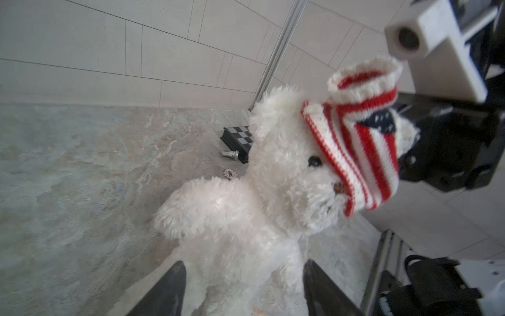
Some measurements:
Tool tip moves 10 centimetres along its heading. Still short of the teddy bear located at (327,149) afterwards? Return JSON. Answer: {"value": false}
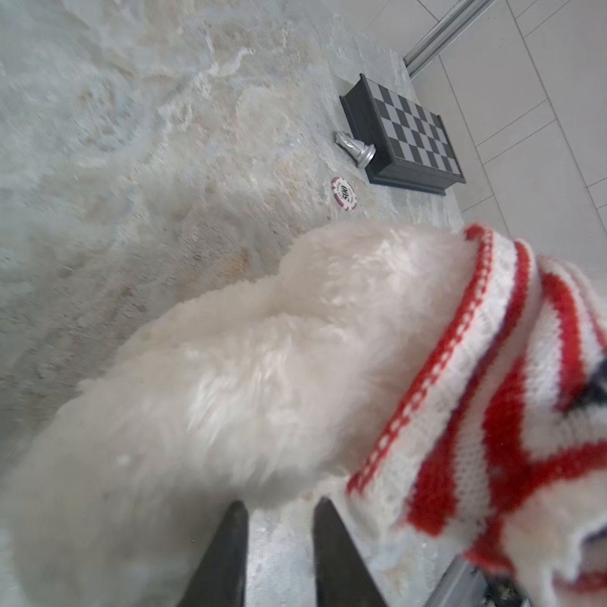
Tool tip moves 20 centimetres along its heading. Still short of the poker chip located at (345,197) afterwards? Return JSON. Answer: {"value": true}
